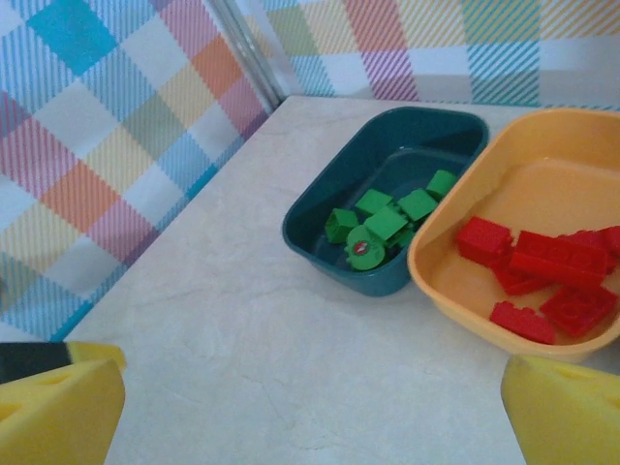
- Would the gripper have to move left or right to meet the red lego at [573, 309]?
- right
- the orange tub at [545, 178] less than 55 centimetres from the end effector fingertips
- yes
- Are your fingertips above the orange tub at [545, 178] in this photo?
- no
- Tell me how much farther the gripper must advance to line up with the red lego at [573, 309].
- 17.5 centimetres
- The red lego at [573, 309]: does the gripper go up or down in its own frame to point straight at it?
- down
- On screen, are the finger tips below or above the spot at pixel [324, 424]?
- above
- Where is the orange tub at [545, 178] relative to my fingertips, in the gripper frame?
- right by 25.4 centimetres, down by 5.3 centimetres, forward by 32.1 centimetres
